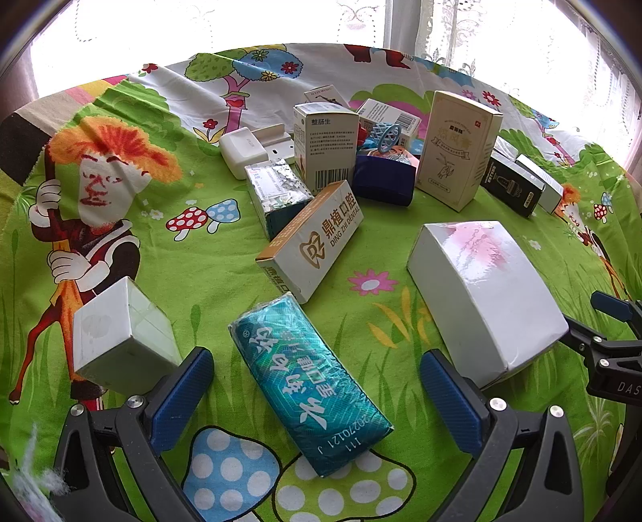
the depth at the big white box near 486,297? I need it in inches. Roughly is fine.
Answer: Approximately 4 inches.
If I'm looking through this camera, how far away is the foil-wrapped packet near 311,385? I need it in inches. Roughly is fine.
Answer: Approximately 3 inches.
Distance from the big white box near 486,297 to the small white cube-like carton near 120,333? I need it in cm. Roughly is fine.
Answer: Approximately 15 centimeters.
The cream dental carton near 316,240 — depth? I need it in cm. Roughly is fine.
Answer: Approximately 13 centimeters.
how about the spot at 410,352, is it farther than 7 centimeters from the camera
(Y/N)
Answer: Y.
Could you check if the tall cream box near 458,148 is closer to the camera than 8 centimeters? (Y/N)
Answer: N.
